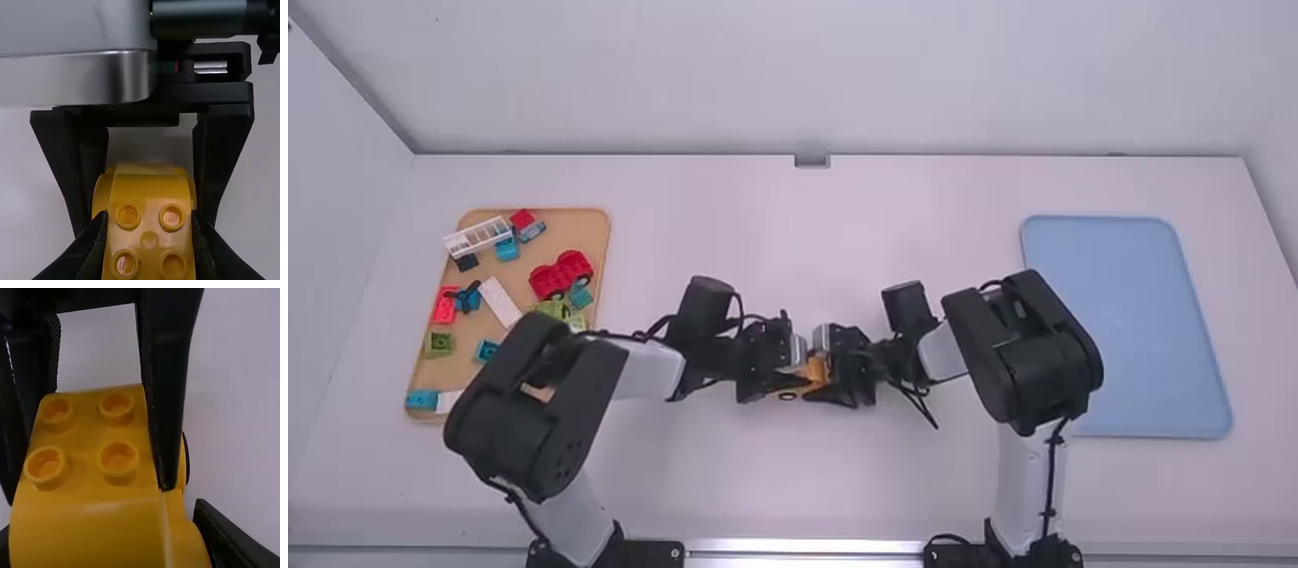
Question: In this image, is the studded block at (87, 440) less than 6.1 centimetres from the tips of the fingers?
Answer: Yes.

